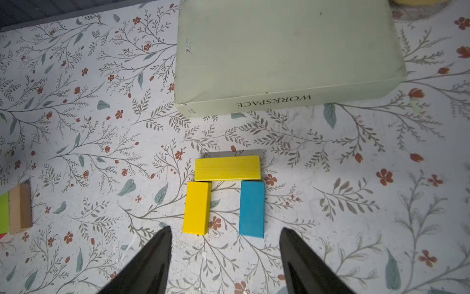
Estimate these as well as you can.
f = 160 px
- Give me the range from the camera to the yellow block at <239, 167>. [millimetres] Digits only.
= 216
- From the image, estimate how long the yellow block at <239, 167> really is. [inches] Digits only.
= 3.5
